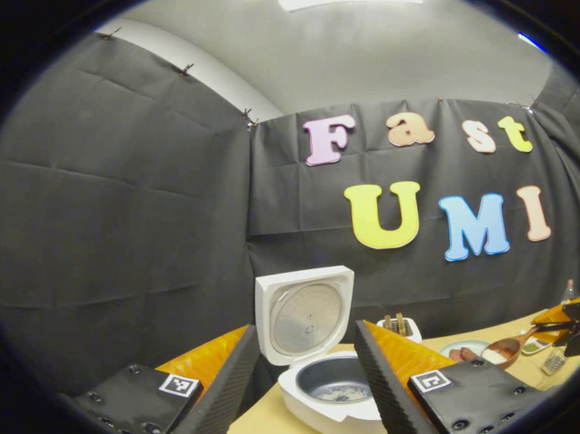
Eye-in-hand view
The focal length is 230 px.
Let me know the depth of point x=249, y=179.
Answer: About 1.226 m
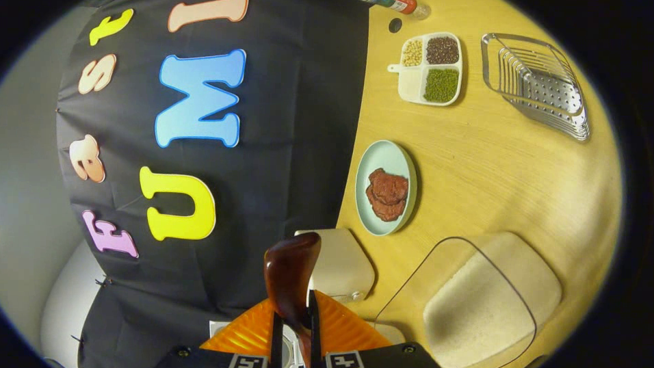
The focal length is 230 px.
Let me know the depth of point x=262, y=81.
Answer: About 0.602 m
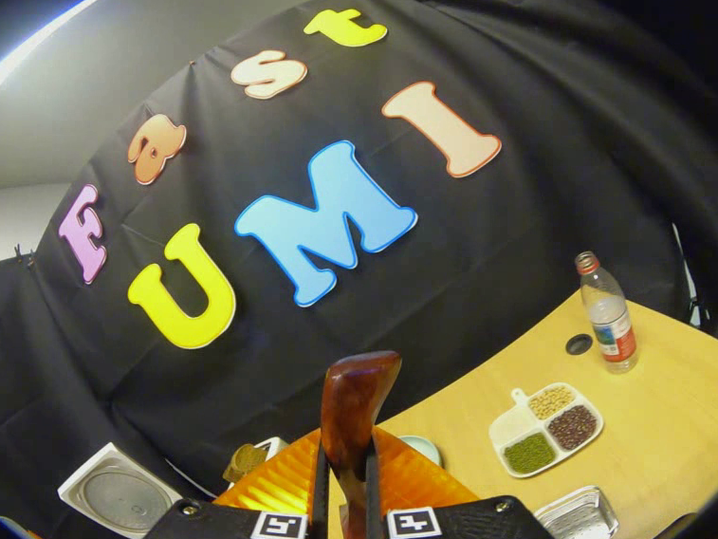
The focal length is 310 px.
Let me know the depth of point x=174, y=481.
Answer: About 0.722 m
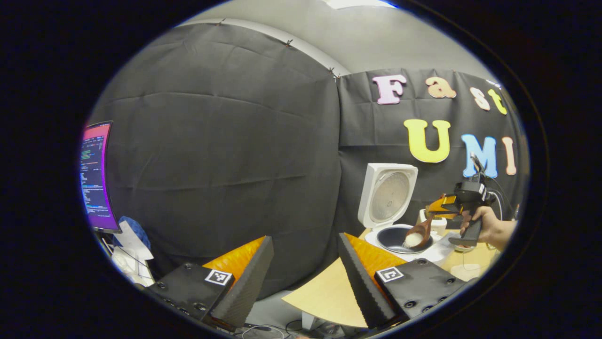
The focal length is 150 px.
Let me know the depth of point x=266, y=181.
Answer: About 0.726 m
